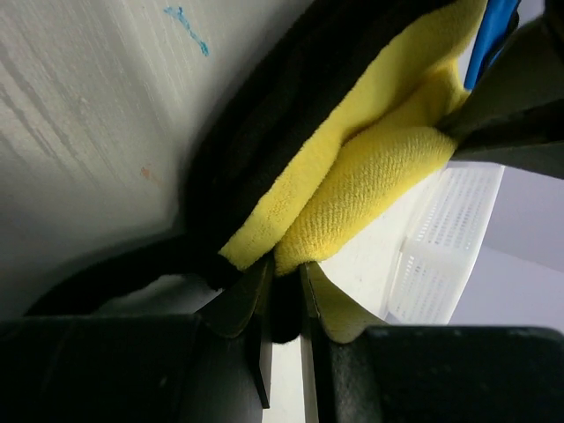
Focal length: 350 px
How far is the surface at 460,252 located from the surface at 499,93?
About 17.9 inches, straight-line.
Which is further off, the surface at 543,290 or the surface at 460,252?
My answer is the surface at 543,290.
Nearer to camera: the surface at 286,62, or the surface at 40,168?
It looks like the surface at 40,168 is nearer.
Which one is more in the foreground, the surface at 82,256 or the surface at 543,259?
It looks like the surface at 82,256 is nearer.
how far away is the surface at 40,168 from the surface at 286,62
Looks like 3.2 inches.
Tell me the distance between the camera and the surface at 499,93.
I'd say 4.2 inches.
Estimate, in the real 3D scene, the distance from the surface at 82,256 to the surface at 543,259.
Roughly 37.8 inches.
